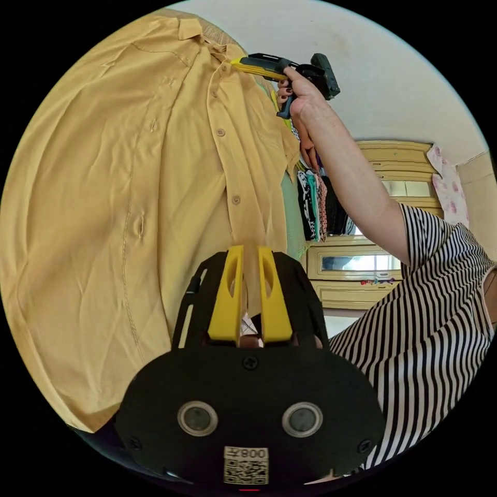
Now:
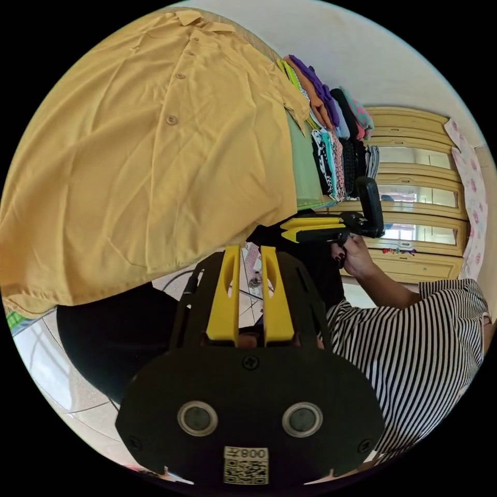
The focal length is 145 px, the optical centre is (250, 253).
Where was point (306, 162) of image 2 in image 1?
[291, 211]
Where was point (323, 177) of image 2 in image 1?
[307, 222]
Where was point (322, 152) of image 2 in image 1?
[307, 196]
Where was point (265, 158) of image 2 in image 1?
[251, 227]
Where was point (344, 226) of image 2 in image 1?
moved
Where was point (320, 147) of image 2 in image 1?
[305, 191]
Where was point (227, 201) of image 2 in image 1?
hidden
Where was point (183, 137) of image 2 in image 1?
[133, 223]
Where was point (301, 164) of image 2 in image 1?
[287, 217]
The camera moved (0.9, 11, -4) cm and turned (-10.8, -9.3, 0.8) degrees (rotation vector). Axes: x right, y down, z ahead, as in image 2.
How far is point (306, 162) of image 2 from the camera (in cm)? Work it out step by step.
Match in image 1: (291, 211)
Lens distortion: too large to triangulate
Estimated depth ≈ 47.1 cm
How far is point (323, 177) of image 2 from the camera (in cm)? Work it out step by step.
Match in image 1: (307, 222)
Lens distortion: too large to triangulate
Estimated depth ≈ 60.2 cm
